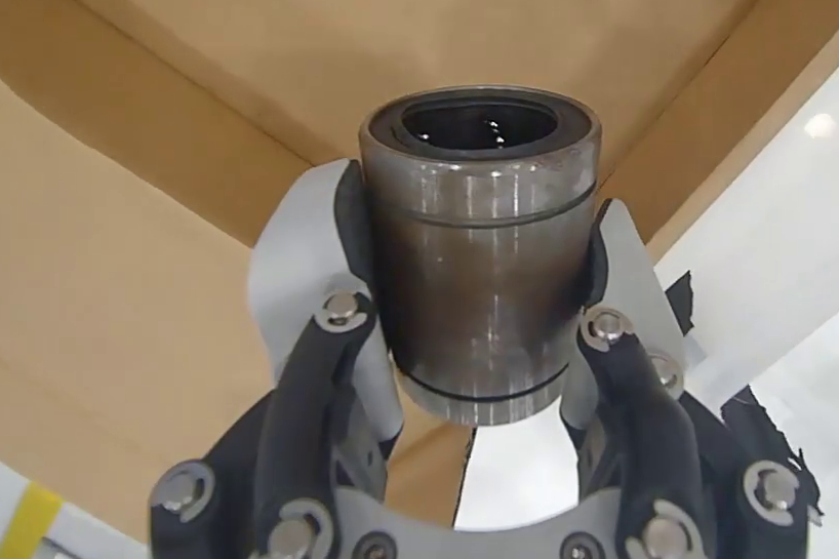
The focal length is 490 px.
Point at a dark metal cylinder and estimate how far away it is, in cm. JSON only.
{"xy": [482, 182], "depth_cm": 8.7}
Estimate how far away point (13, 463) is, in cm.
26.5
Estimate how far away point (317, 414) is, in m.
0.074
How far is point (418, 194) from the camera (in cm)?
9.0
